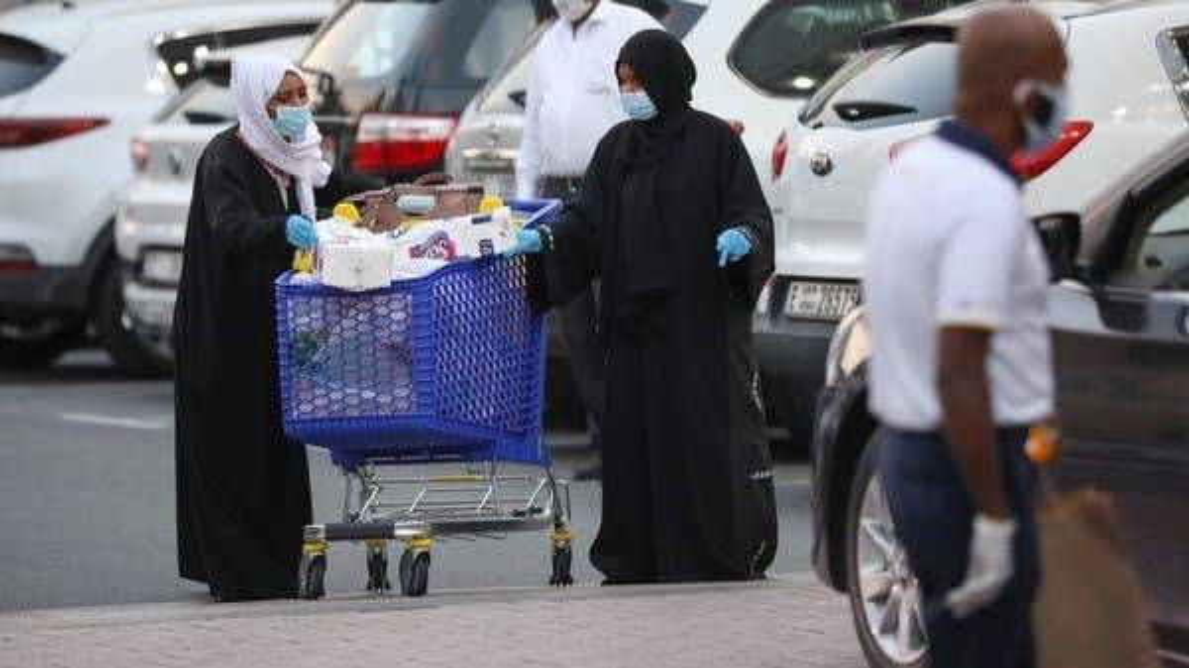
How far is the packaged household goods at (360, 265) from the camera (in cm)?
1789.1
